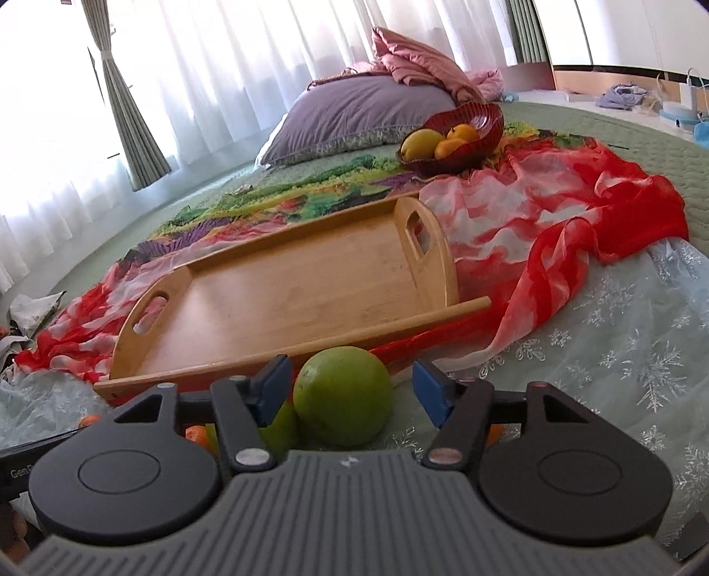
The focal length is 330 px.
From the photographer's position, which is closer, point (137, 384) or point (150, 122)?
point (137, 384)

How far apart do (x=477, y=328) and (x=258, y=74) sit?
172.1 centimetres

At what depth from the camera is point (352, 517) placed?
0.041 m

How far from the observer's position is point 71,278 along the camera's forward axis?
2.952 ft

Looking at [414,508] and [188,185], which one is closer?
[414,508]

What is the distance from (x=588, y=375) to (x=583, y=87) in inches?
58.73

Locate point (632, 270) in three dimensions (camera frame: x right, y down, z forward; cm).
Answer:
(22.9, -0.9, 19.6)

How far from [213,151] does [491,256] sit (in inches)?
69.38

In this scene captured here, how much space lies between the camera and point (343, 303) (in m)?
0.284

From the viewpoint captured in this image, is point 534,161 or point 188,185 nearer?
point 534,161

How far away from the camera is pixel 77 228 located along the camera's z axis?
3.602 feet

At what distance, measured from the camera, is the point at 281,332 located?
277mm

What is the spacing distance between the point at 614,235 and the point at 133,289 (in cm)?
67.1

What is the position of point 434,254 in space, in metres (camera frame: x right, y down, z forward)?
(0.068, -0.022, 0.259)

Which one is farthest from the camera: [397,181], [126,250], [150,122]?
[150,122]

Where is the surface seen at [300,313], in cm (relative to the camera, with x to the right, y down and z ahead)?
(-4.4, 2.8, 29.2)

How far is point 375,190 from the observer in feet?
1.695

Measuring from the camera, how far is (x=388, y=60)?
982 mm

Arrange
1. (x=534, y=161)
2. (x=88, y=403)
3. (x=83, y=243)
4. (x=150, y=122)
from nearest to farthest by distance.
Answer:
(x=88, y=403) → (x=534, y=161) → (x=83, y=243) → (x=150, y=122)

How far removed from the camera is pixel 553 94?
108.5cm

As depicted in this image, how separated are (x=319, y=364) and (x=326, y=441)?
0.155ft

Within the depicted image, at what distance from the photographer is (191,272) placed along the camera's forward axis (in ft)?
1.484

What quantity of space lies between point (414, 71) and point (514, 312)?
0.991 meters
